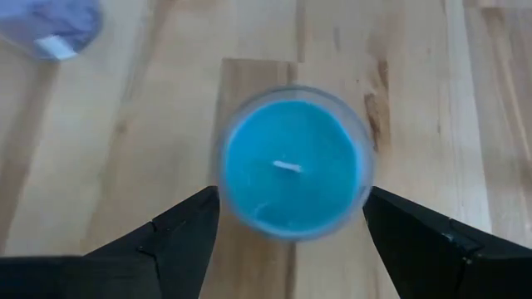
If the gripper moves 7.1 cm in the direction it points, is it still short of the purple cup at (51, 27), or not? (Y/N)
N.
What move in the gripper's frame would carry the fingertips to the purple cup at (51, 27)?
It's 11.6 cm left, 6.6 cm up and 4.4 cm forward in the gripper's frame.
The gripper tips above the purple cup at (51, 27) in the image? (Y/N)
N.
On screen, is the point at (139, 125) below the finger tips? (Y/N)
N.
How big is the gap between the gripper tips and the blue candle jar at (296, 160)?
Looks like 2.1 cm.
